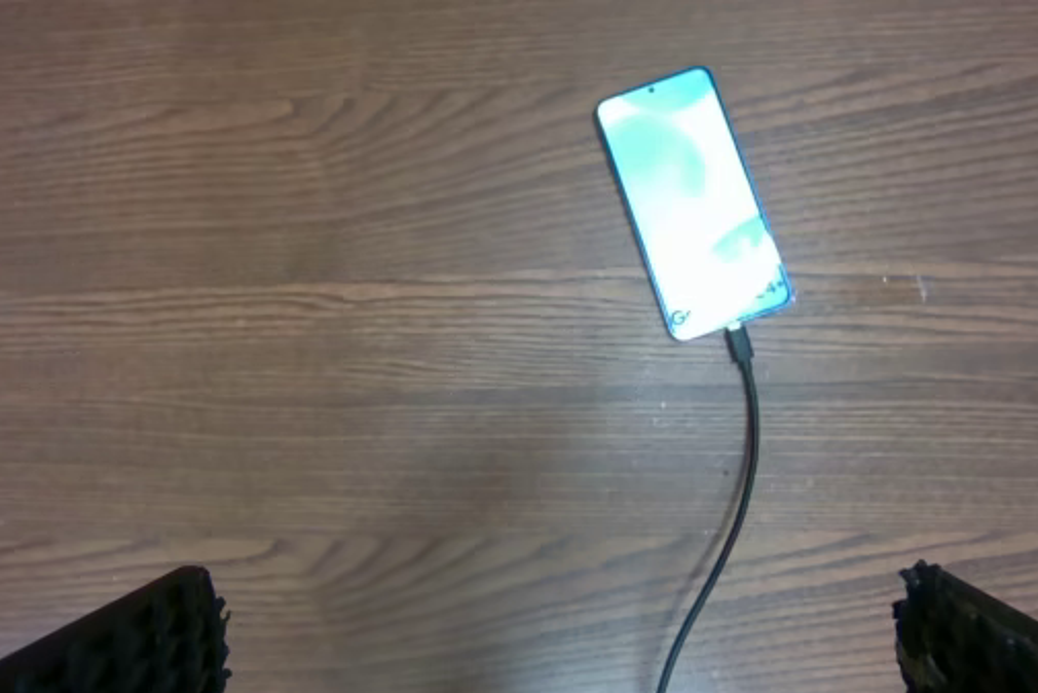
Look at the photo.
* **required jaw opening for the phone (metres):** 0.075
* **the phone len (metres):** 0.153
